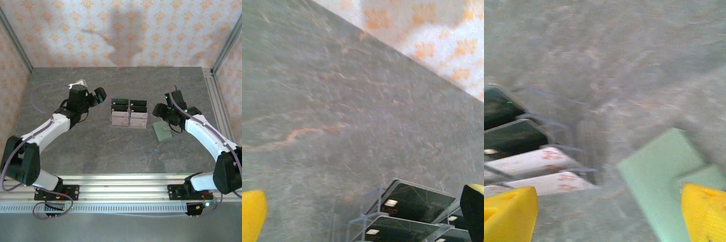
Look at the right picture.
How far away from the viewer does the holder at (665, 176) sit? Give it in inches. Approx. 7.8 inches.
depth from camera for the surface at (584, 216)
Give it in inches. Approx. 9.2 inches.
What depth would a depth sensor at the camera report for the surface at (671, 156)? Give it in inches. Approx. 7.6 inches.
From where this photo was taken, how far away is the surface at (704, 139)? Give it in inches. Approx. 7.5 inches.
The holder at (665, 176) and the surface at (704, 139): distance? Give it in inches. Approx. 2.1 inches.
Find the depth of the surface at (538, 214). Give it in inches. Approx. 10.1 inches.
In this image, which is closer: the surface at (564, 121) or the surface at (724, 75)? The surface at (724, 75).
